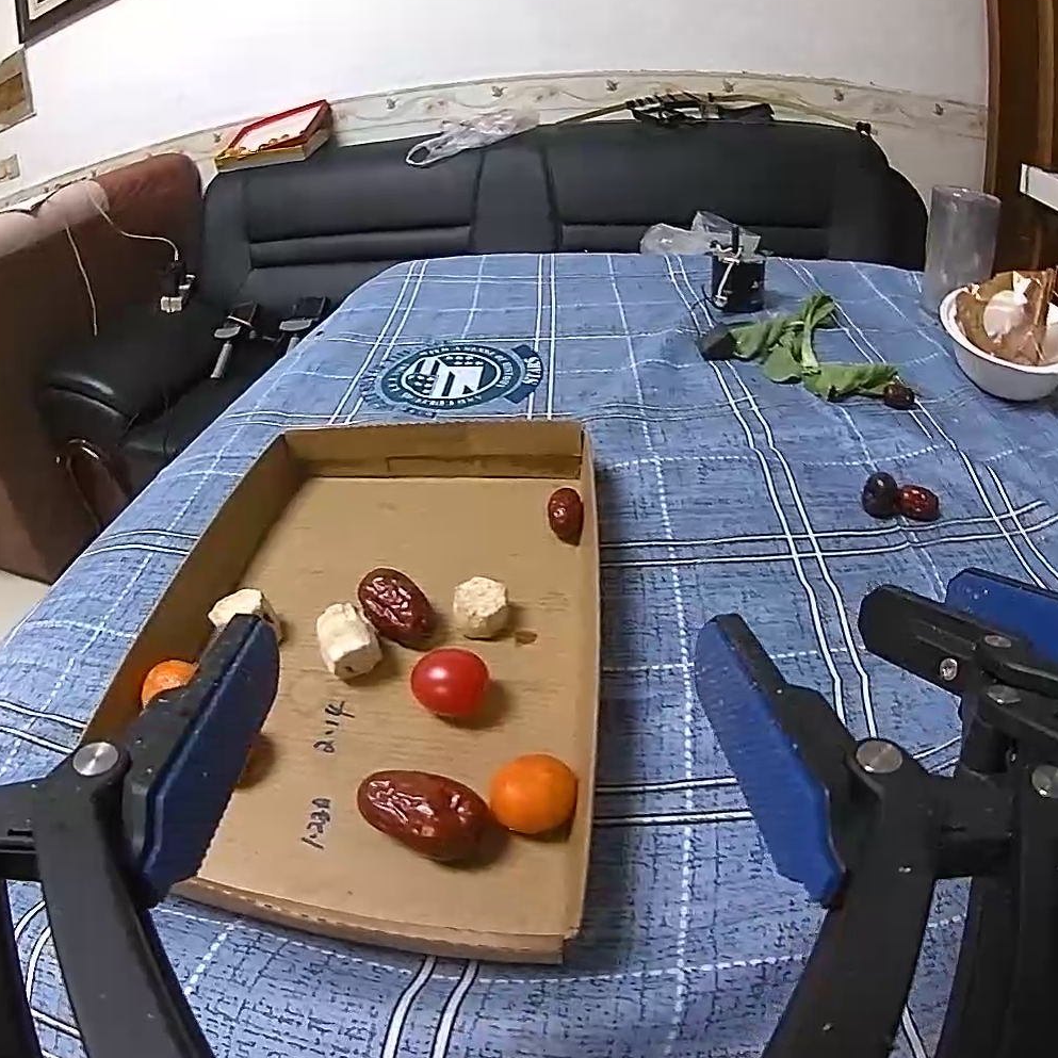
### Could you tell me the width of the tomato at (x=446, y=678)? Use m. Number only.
0.032

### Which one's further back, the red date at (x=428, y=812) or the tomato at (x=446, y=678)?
tomato

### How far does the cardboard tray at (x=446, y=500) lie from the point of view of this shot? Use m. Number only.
0.407

